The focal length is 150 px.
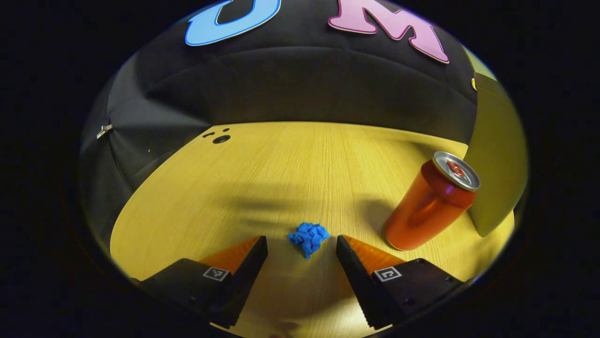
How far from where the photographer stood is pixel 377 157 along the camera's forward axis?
26.2cm

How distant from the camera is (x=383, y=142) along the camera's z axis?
0.313 metres

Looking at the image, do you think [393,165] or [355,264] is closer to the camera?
[355,264]

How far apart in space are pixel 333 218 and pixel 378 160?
16.7cm

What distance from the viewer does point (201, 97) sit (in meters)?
0.327

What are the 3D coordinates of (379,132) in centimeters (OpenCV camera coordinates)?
(22.3, -13.1, 36.5)

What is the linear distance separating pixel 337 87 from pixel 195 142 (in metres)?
0.432

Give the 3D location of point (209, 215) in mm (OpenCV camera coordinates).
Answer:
(-120, 63, 166)

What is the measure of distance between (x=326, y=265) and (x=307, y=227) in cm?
5.0

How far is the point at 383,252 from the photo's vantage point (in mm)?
94

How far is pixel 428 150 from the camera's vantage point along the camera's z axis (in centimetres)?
28.6

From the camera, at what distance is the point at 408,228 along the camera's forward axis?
0.103 m

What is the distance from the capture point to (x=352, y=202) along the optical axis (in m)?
0.181

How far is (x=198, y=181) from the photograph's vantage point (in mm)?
222

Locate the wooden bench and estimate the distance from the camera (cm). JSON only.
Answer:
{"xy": [281, 169], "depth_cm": 24.2}

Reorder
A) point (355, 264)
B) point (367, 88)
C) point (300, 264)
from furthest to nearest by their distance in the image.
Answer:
point (367, 88) → point (300, 264) → point (355, 264)

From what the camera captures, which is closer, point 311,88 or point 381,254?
point 381,254

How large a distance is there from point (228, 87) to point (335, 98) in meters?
0.286
